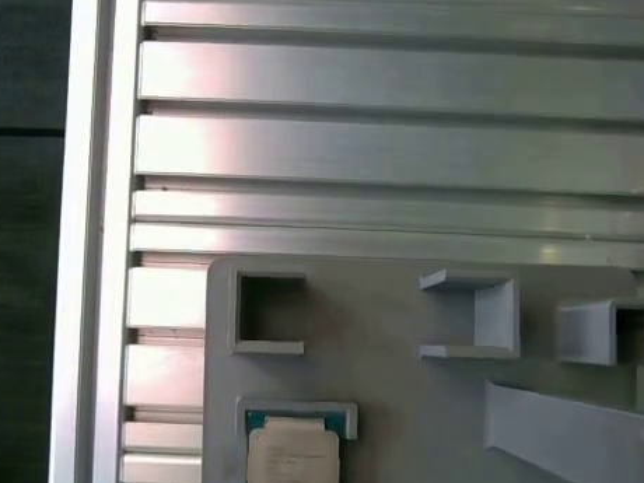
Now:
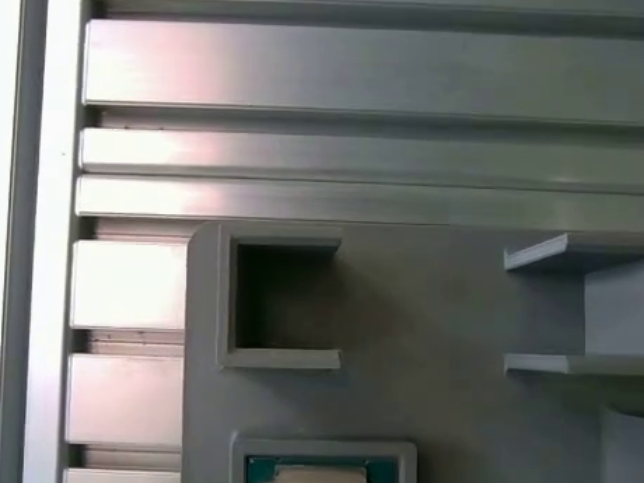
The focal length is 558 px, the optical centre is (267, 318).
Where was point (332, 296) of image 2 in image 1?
[304, 306]
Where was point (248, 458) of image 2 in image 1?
[247, 412]
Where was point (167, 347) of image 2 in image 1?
[192, 341]
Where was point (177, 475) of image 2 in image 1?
[200, 426]
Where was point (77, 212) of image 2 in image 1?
[131, 248]
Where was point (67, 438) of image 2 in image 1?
[125, 402]
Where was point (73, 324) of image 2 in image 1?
[128, 325]
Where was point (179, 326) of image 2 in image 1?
[201, 326]
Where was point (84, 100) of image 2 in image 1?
[135, 171]
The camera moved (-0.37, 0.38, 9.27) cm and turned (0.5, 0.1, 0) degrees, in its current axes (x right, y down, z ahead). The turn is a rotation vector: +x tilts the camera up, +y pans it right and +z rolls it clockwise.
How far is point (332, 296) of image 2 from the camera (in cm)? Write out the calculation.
In image 1: (304, 306)
Lens distortion: small
Corrected for the turn = (304, 306) rotated by (-0.5, -0.1, 0) degrees = (303, 311)
Parallax in x = 303 - 332 = -29 px
Pixels from centre = 303 - 267 = 36 px
Depth = (focal length · move right - pixels from centre · move ahead) / parallax = (558 · (-0.37) - 36 · 9.27) / (-29) = (-206.46 - 333.72) / (-29) = -540.18 / (-29) = 18.6 cm
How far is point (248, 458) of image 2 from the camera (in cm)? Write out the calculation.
In image 1: (247, 412)
Lens distortion: small
Corrected for the turn = (247, 412) rotated by (-0.5, -0.1, 0) degrees = (246, 417)
Parallax in y = 417 - 458 = -41 px
Pixels from centre = 417 - 318 = 99 px
Depth = (focal length · move down - pixels from centre · move ahead) / parallax = (558 · 0.38 - 99 · 9.27) / (-41) = (212.04 - 917.73) / (-41) = -705.69 / (-41) = 17.2 cm
